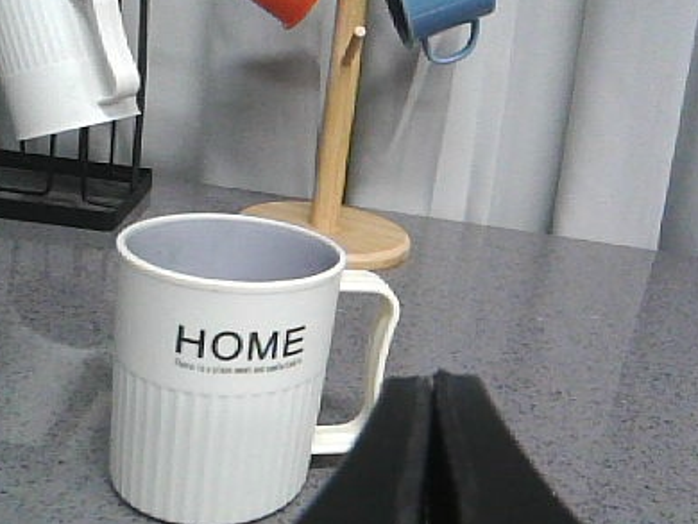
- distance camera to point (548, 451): 419 millimetres.
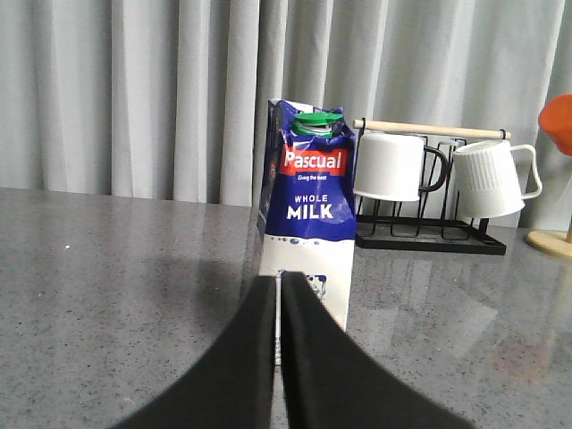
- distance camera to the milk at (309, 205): 308 millimetres.
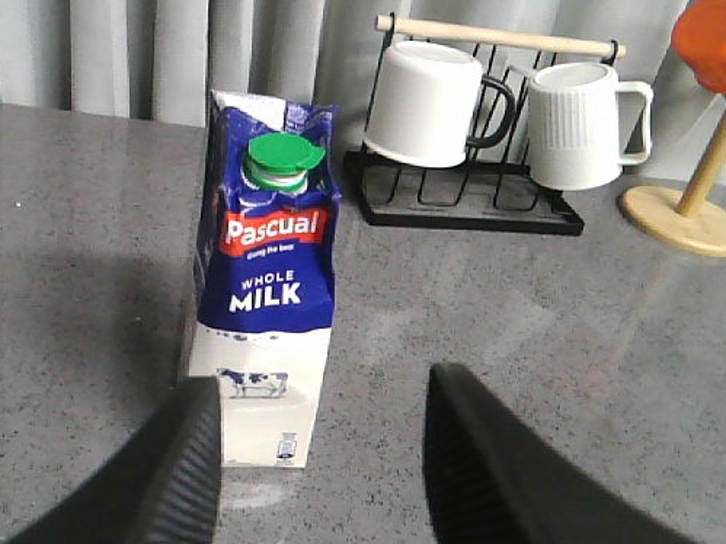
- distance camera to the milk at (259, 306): 338 millimetres.
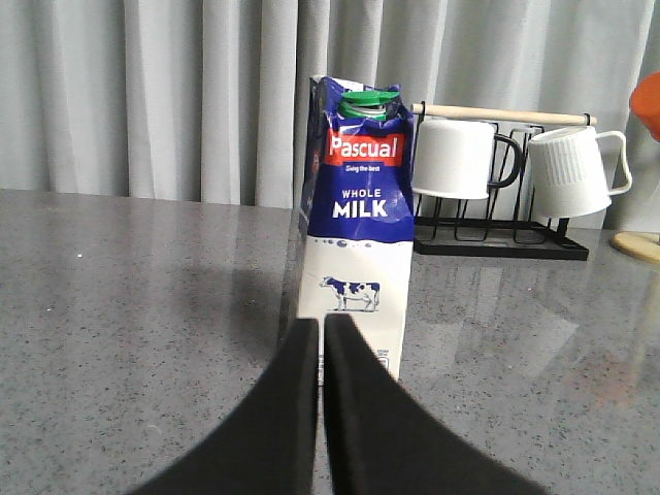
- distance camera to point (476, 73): 763 millimetres.
